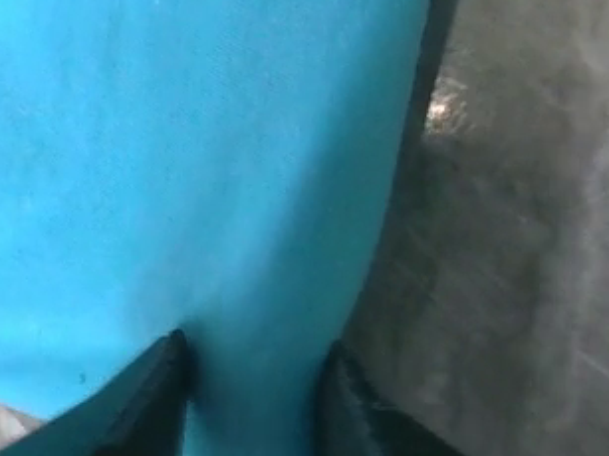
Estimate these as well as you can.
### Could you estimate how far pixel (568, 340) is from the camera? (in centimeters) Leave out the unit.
13.8

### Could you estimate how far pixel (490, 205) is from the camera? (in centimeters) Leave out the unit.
13.8

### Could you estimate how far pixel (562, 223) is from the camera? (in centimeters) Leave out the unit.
13.5

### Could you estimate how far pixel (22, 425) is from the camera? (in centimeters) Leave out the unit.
18.2

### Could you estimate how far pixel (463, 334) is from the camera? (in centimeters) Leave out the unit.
14.4

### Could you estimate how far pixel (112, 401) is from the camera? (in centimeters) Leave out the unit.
10.7

